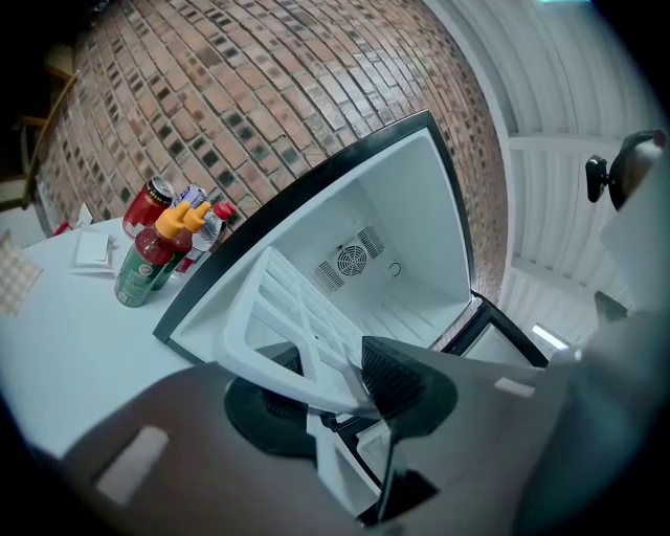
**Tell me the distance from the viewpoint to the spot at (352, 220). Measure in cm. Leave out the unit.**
37.2

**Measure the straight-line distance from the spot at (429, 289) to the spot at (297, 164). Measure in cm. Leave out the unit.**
51.1

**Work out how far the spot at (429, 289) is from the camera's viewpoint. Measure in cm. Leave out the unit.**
39.3

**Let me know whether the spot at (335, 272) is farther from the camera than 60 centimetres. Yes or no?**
No

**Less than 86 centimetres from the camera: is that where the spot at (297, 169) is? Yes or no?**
Yes

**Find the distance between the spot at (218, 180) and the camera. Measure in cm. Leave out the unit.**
34.6

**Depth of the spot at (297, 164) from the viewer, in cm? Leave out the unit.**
40.4

